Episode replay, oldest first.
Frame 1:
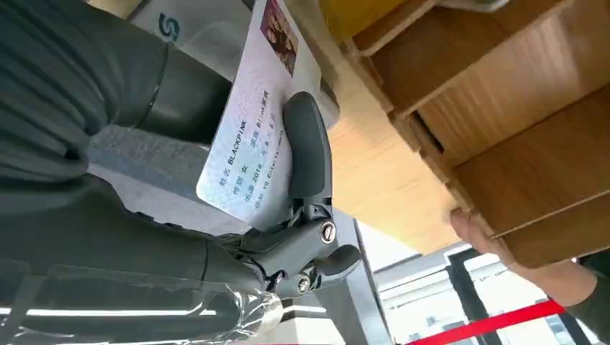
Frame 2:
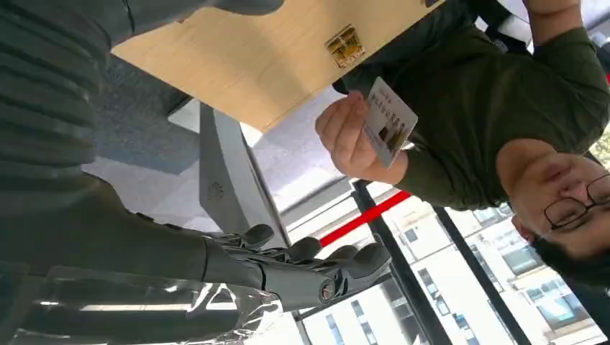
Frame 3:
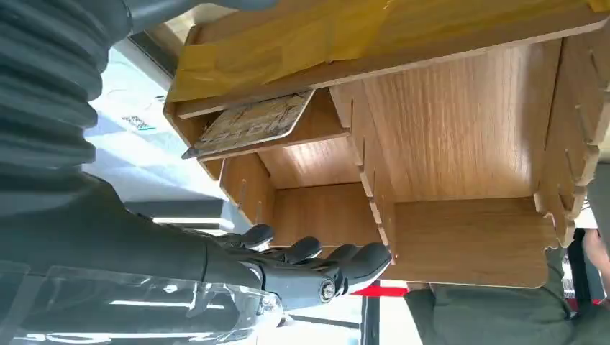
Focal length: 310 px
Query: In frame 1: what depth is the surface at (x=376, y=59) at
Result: about 15.3 centimetres
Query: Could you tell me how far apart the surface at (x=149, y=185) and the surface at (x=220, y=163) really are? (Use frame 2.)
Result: about 89.0 centimetres
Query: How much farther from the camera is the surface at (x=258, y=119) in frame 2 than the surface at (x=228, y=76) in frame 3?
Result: 44.9 centimetres
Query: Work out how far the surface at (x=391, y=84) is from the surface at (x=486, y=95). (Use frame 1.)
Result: about 7.1 centimetres
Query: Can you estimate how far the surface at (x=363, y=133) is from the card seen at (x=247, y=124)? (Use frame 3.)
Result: about 6.9 centimetres
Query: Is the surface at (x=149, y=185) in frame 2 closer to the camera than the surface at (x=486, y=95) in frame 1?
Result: no
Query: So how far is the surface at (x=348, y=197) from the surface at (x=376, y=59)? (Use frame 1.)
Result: about 21.8 centimetres
